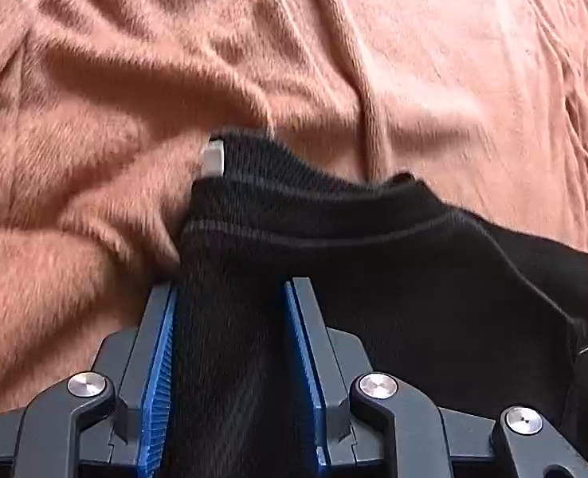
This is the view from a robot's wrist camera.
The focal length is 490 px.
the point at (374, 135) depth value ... 167 millimeters.
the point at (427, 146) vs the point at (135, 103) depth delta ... 77 millimeters.
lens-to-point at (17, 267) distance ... 90 millimeters.
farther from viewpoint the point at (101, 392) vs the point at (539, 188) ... The point at (539, 188).
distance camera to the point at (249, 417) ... 108 millimeters.
